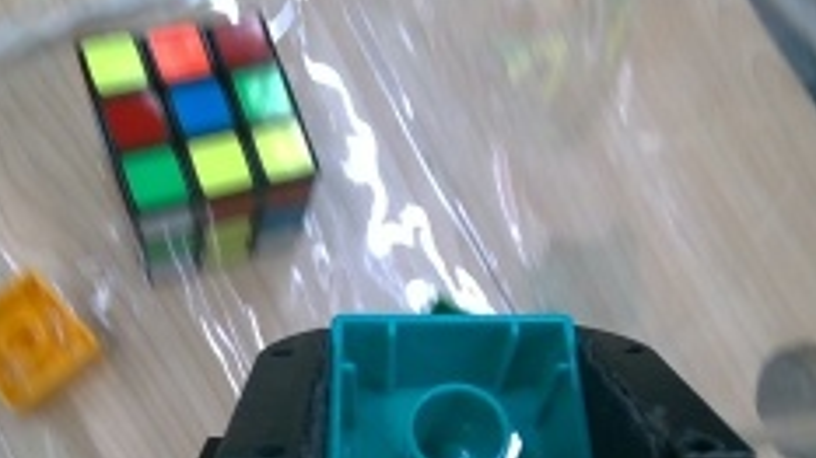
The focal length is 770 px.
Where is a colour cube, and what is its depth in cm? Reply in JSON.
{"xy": [190, 89], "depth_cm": 21.6}
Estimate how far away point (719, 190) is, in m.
0.318
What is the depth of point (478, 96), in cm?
30.2
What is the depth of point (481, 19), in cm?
31.1
